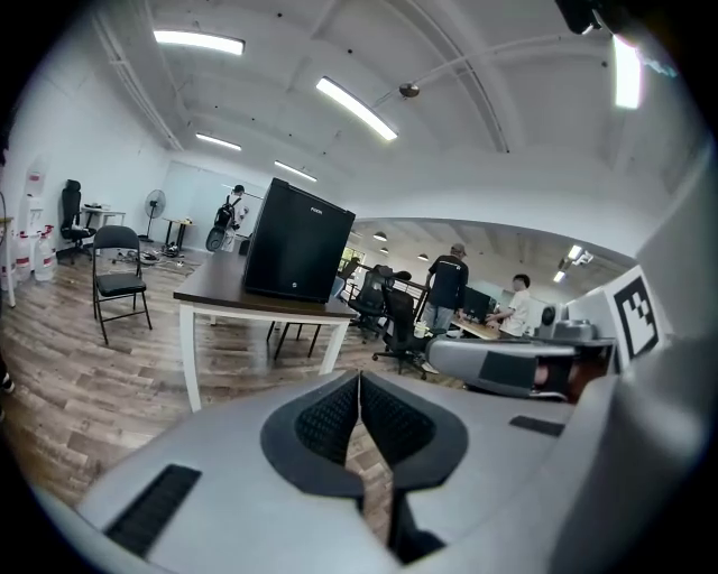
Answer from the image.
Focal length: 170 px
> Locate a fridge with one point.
x=297, y=242
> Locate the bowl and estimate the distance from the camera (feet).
Not visible.
